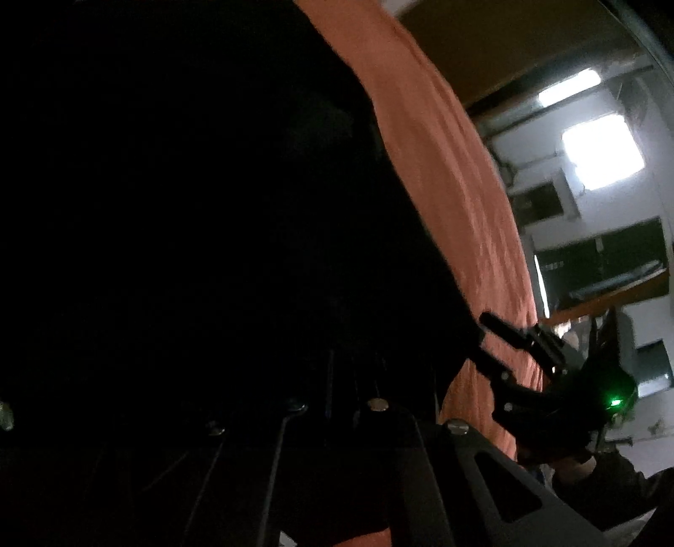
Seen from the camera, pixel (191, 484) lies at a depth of 0.043 m.
